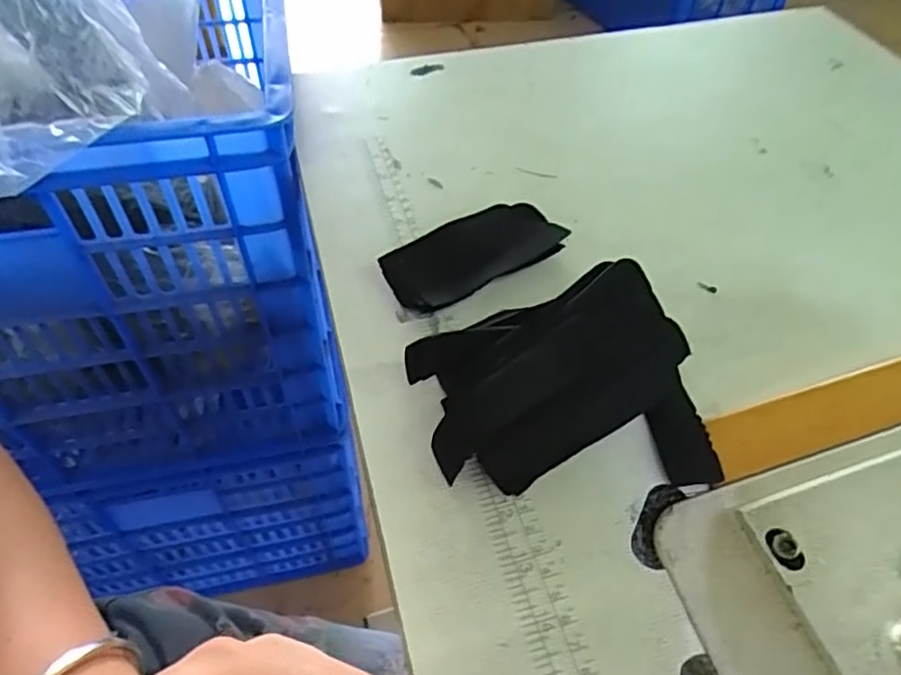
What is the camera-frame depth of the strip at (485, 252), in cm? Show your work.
Opposite edges: (392, 293), (546, 218)
Physical span across the view ≈ 10.1 cm
Apparent span = √((546 - 392)² + (293 - 218)²) = 171 px
Focal length ≈ 630 px
Depth = focal length · physical span / apparent span = 630 · 10.1 / 171 = 37.2 cm
